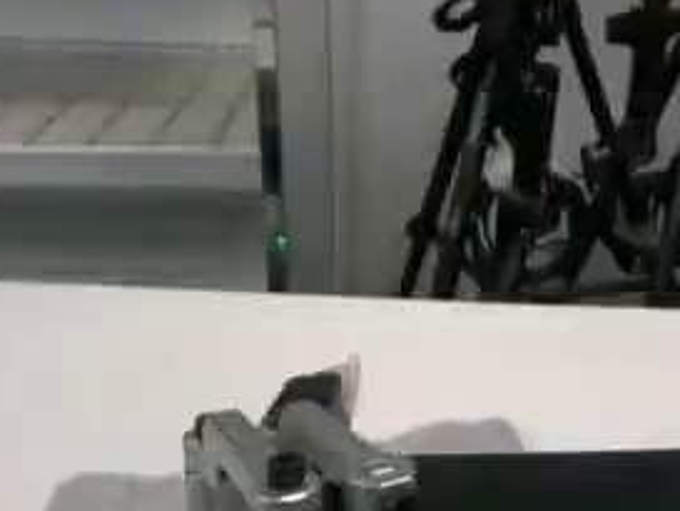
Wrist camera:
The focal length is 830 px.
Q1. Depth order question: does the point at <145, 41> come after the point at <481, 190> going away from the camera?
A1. Yes

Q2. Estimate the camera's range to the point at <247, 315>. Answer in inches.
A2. 17.4

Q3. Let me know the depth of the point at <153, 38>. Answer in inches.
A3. 45.7

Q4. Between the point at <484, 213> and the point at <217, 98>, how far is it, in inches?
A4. 13.0

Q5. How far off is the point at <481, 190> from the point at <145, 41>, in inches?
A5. 20.9

